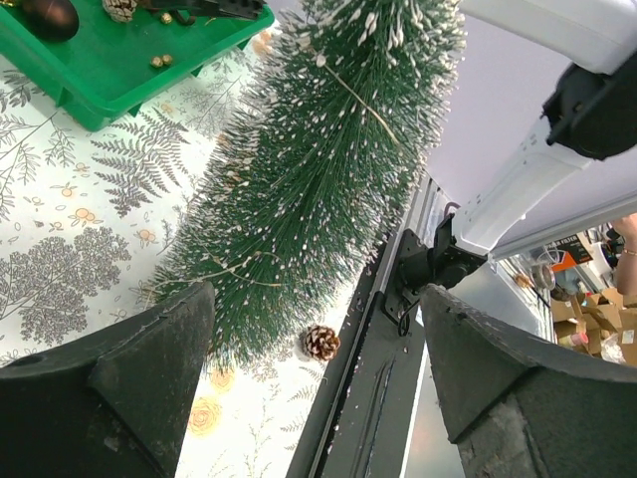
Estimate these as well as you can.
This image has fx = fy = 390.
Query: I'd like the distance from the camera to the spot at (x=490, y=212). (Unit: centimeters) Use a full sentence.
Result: The range from the camera to the spot at (x=490, y=212) is 50 cm.
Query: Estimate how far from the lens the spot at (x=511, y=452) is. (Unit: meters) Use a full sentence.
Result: The distance between the lens and the spot at (x=511, y=452) is 0.08 m.
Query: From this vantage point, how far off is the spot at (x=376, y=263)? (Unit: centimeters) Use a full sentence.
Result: From where the picture was taken, the spot at (x=376, y=263) is about 66 cm away.
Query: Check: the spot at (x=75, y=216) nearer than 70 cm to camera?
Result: Yes
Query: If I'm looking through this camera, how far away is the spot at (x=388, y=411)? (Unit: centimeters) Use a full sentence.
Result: Seen from the camera, the spot at (x=388, y=411) lies at a depth of 53 cm.
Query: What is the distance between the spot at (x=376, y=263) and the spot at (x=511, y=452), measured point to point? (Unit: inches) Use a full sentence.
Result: The spot at (x=376, y=263) and the spot at (x=511, y=452) are 23 in apart.
